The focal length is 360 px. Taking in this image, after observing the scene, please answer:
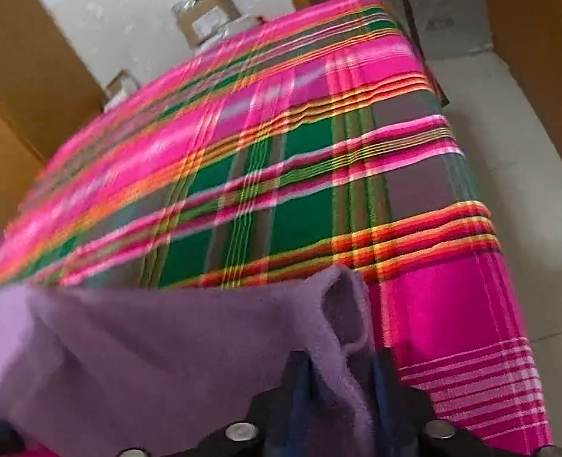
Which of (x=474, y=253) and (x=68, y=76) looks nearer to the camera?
(x=474, y=253)

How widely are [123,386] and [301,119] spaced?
0.701 feet

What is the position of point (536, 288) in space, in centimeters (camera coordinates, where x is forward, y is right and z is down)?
(73.1, 62.4, 13.8)

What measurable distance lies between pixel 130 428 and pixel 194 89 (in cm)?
42.8

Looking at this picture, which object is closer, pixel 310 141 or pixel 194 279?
pixel 194 279

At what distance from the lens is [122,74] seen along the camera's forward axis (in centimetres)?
145.9

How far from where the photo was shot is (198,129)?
0.353 m

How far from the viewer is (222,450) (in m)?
0.066

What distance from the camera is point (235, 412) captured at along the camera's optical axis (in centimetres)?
13.1

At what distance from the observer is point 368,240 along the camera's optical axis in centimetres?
16.5

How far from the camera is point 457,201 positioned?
155mm

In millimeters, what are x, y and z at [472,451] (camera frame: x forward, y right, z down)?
(56, 37, 45)

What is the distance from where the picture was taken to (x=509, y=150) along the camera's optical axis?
3.442 feet

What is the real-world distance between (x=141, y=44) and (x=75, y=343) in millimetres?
1558

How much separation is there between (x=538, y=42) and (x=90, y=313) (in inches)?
52.11

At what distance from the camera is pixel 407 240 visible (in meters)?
0.155

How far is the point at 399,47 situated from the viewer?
0.286 m

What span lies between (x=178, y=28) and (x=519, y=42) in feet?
4.467

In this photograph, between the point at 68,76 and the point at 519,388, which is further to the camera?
the point at 68,76

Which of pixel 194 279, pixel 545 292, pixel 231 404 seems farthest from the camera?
pixel 545 292

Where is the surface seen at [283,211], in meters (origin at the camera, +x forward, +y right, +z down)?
(0.206, 0.001, -0.009)

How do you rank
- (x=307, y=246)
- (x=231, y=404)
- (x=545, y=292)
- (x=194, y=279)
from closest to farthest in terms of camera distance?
(x=231, y=404) < (x=307, y=246) < (x=194, y=279) < (x=545, y=292)

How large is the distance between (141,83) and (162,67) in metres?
0.131
